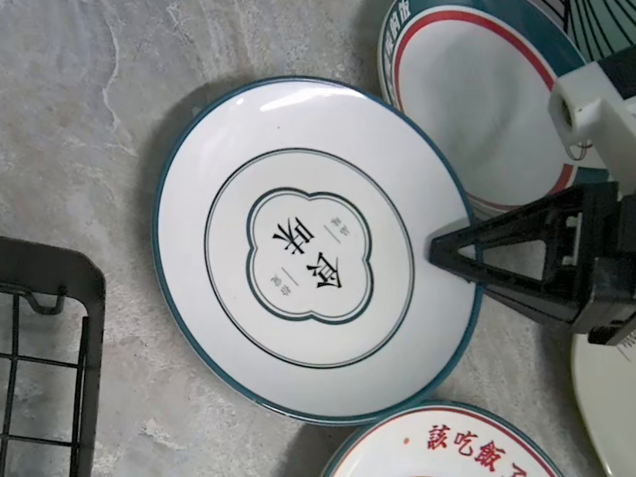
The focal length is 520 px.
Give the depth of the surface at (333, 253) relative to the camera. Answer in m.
0.36 m

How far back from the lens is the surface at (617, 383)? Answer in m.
0.43 m

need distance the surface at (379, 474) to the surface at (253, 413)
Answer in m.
0.08 m

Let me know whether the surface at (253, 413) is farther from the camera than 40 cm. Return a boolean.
false

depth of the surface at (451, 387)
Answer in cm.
36 cm

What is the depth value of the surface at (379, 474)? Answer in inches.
12 in

